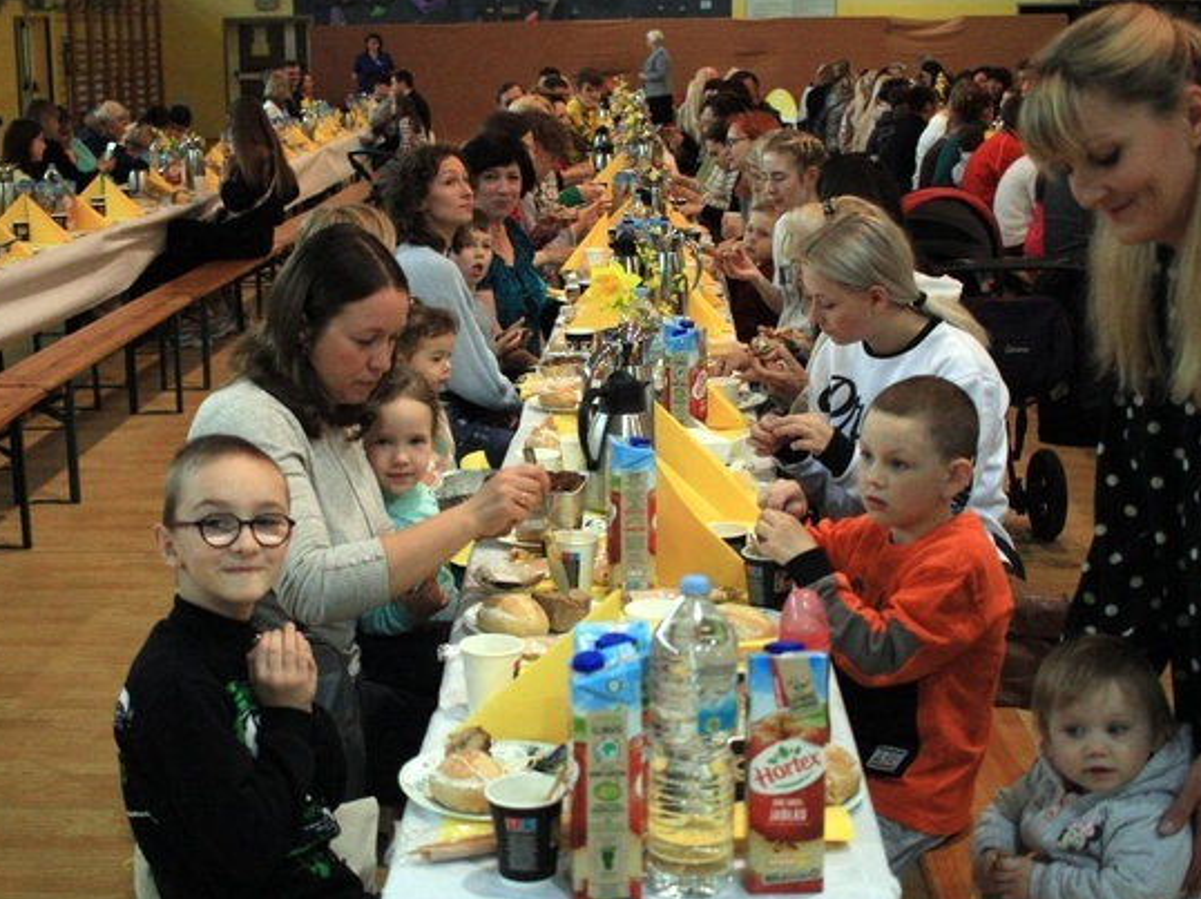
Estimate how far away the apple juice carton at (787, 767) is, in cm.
177.3
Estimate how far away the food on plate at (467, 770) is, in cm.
203.9
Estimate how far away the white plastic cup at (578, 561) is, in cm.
276.0
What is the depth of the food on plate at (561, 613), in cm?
264.1
